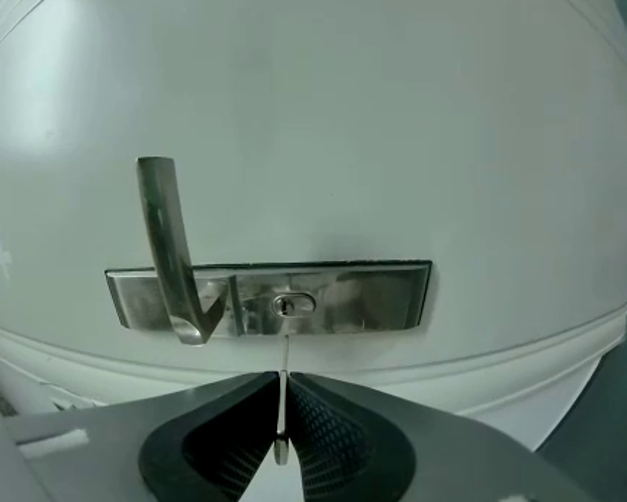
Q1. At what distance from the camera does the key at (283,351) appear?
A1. 201 millimeters

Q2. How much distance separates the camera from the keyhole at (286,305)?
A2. 188 millimeters

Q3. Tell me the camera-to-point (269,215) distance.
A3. 170 millimeters

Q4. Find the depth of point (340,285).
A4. 188 millimeters

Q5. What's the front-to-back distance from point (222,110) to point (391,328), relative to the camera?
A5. 60 millimeters

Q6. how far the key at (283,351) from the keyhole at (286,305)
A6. 54 millimeters

